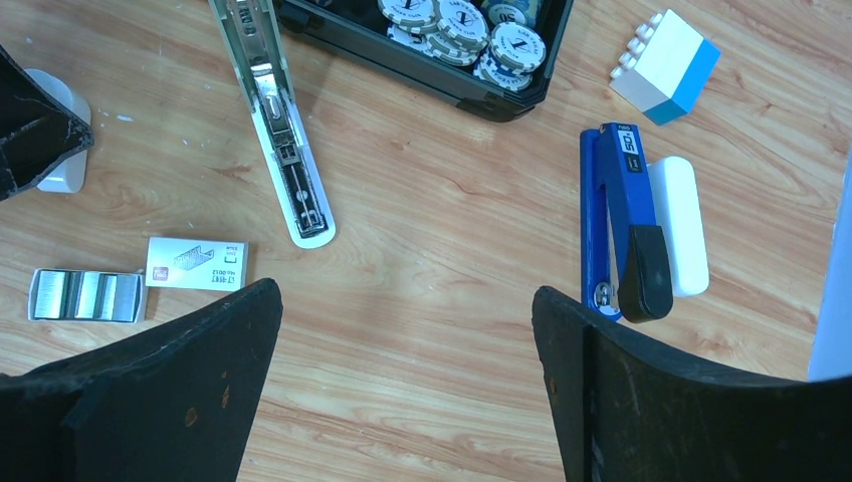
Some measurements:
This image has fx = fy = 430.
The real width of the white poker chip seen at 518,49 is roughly 3.8 centimetres.
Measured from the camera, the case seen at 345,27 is 26.2 centimetres away.
